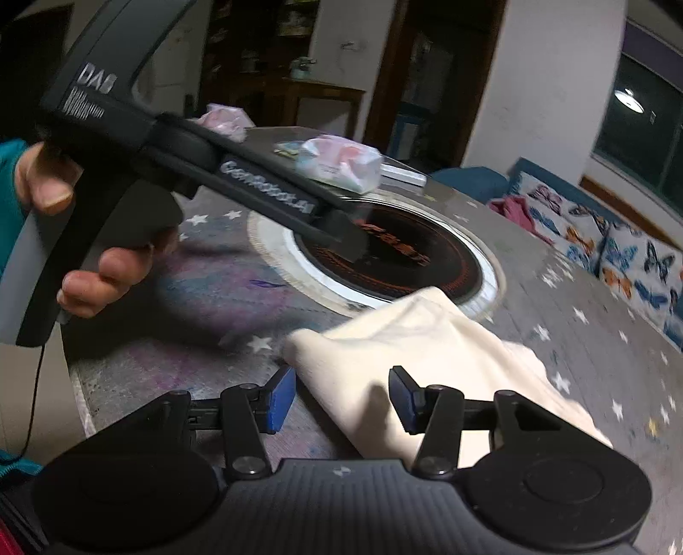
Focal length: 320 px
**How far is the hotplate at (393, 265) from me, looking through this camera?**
33.8 cm.

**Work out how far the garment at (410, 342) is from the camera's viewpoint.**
21.4 cm.

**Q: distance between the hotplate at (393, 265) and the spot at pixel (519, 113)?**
194.9 cm.

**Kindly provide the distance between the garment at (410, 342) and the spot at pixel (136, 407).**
18.6 cm.

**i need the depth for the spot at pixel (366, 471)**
5.5 cm.

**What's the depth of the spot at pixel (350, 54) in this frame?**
209.3 cm.

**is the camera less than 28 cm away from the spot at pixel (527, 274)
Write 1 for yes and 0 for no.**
0

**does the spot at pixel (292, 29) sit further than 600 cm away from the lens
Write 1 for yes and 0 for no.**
0

